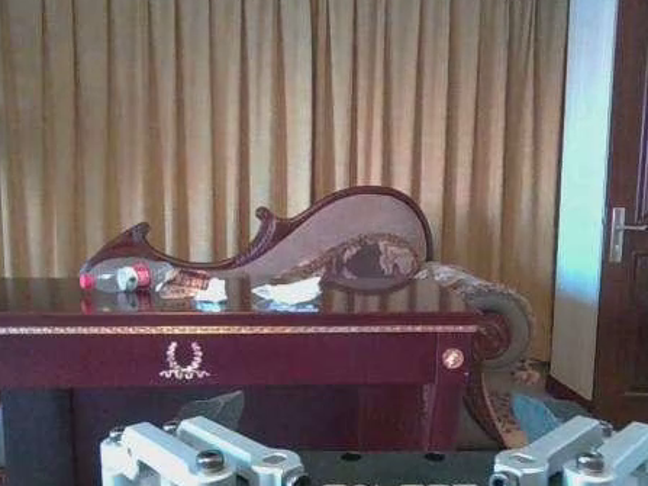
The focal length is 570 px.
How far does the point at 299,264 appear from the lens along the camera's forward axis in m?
2.51

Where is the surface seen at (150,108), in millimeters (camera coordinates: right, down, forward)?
(-938, -730, 3159)

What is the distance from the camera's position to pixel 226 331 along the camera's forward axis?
1115mm

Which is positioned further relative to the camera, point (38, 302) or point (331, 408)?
point (331, 408)

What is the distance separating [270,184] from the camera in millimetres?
3224

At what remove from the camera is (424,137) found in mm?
3286

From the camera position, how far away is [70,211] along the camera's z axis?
10.430ft

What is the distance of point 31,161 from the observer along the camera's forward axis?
3145 millimetres

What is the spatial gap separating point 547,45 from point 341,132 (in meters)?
1.31

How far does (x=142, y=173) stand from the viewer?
10.448 ft

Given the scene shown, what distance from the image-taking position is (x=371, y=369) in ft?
3.71

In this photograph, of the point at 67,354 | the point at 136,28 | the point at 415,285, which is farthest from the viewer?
the point at 136,28

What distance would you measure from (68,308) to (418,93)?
8.408 feet

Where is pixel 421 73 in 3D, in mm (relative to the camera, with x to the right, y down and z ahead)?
(558, -967, 3261)

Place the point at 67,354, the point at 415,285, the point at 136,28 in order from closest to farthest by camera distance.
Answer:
the point at 67,354 → the point at 415,285 → the point at 136,28

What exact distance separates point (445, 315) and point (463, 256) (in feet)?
7.52

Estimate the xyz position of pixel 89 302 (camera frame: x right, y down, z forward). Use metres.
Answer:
(-0.492, 0.126, 1.211)

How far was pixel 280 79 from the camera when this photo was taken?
319.2 cm

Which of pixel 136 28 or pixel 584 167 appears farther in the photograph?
pixel 136 28

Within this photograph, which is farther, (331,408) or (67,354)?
(331,408)

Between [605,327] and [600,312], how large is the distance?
6.8 centimetres

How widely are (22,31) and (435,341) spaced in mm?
2961

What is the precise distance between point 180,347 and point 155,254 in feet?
5.17
